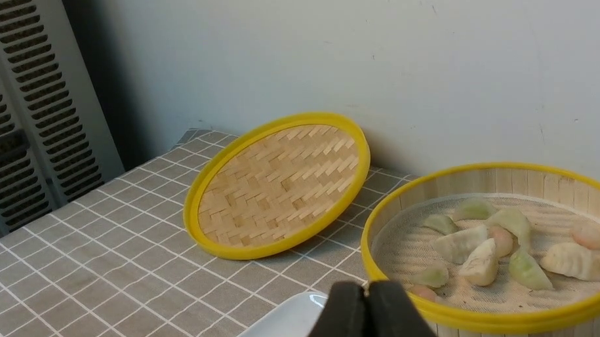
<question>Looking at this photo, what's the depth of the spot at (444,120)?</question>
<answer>Depth: 68.8 centimeters.</answer>
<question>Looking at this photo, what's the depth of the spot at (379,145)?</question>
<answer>Depth: 77.8 centimeters.</answer>
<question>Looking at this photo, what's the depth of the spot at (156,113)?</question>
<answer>Depth: 113.1 centimeters.</answer>
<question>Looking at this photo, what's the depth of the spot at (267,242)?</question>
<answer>Depth: 60.7 centimeters.</answer>
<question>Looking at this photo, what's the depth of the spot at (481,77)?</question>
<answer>Depth: 62.9 centimeters.</answer>
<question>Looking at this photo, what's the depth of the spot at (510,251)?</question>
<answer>Depth: 53.7 centimeters.</answer>
